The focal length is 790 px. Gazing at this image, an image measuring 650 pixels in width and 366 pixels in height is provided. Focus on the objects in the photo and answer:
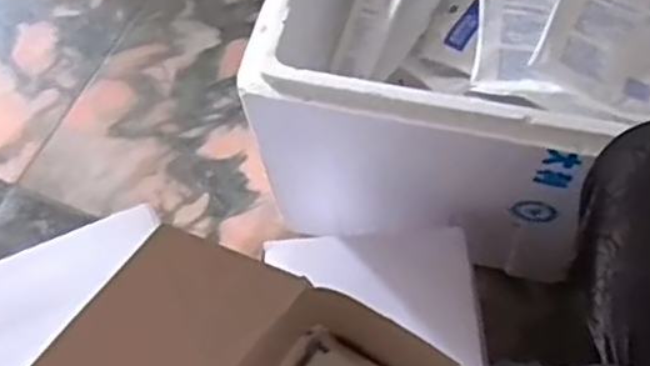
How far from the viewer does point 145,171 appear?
0.985 meters

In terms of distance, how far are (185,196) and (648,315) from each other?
62.7 cm

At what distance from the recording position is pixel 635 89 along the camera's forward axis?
0.672 metres

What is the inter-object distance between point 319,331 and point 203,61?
54.6cm

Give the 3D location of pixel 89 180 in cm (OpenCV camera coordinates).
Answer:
(-28.6, -0.3, 97.7)

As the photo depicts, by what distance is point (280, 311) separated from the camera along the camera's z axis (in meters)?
0.519

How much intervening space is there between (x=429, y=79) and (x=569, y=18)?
0.141 m

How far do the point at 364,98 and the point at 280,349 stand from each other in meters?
0.226

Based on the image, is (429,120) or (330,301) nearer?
(330,301)

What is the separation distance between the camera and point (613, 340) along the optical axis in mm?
473

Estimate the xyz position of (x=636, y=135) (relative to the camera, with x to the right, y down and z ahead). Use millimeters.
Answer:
(188, -29, 468)

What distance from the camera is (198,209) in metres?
0.960

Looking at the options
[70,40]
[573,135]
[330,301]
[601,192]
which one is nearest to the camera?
[601,192]

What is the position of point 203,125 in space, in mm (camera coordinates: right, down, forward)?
(-158, -75, 1034)

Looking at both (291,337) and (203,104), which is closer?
(291,337)

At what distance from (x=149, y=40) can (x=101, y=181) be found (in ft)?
0.702

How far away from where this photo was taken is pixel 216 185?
3.204 ft

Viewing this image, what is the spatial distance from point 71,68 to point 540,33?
650 mm

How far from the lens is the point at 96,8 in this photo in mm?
1103

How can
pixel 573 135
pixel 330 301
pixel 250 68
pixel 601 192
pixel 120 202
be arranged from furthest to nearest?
pixel 120 202, pixel 250 68, pixel 573 135, pixel 330 301, pixel 601 192

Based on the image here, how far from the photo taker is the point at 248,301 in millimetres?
515

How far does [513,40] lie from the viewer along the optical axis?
706 mm

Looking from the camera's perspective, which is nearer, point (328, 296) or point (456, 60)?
point (328, 296)
